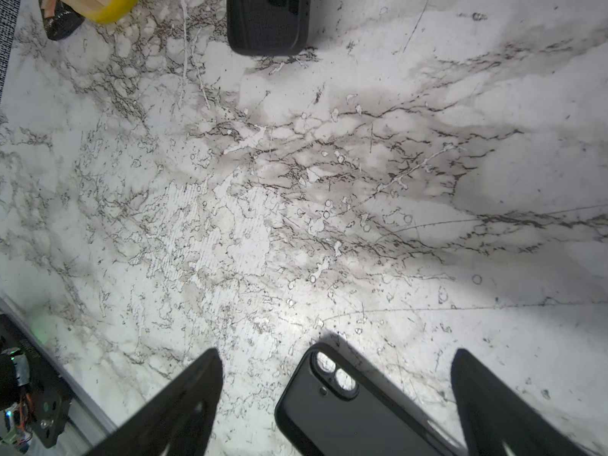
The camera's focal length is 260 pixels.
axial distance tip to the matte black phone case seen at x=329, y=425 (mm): 40
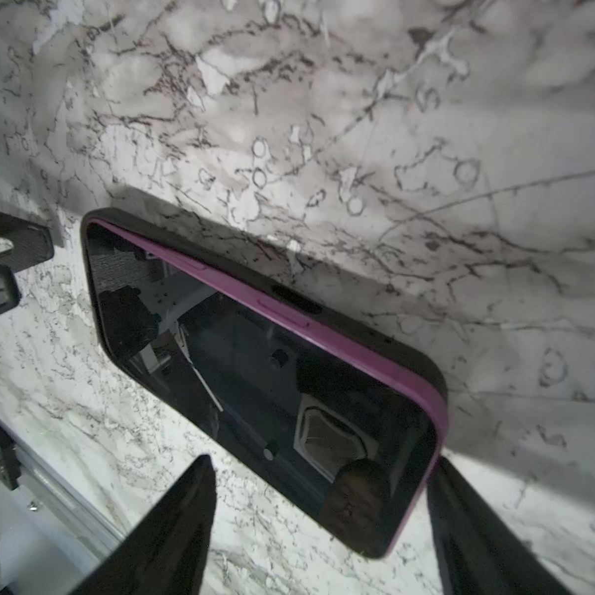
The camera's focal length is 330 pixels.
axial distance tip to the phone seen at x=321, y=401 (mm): 15
